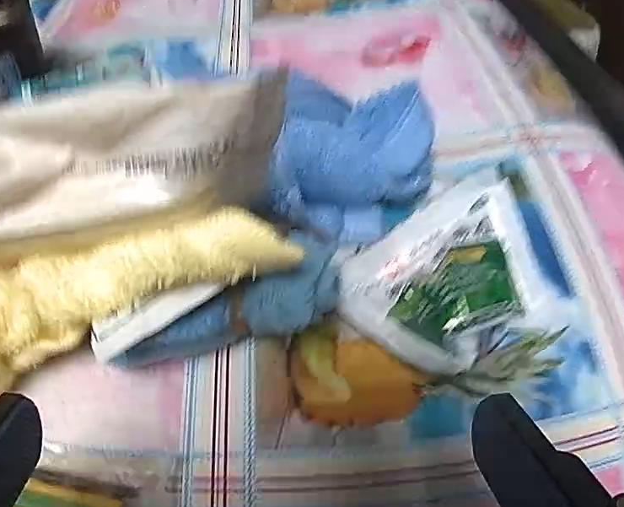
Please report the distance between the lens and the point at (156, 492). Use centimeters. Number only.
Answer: 14.1
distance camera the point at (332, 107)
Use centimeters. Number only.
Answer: 19.9
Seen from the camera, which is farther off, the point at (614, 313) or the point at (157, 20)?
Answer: point at (157, 20)
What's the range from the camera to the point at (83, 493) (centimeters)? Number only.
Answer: 13.7
